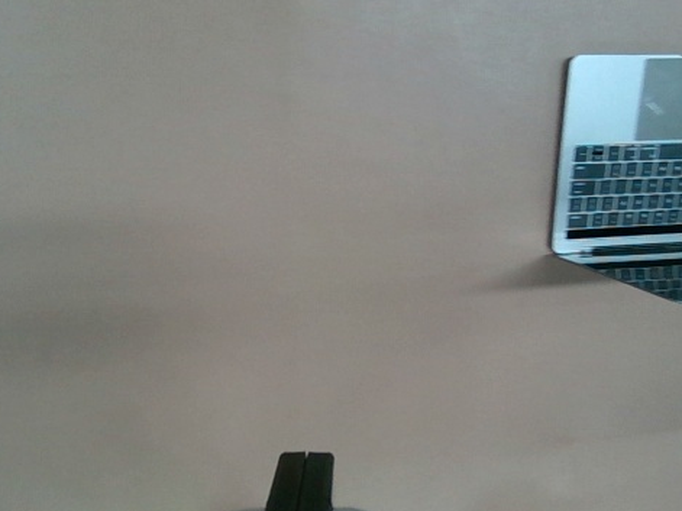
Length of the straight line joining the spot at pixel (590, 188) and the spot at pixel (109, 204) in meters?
0.507 meters
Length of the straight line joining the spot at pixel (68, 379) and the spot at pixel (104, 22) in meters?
0.364 meters
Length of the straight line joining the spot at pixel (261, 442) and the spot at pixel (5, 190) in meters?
0.380 meters
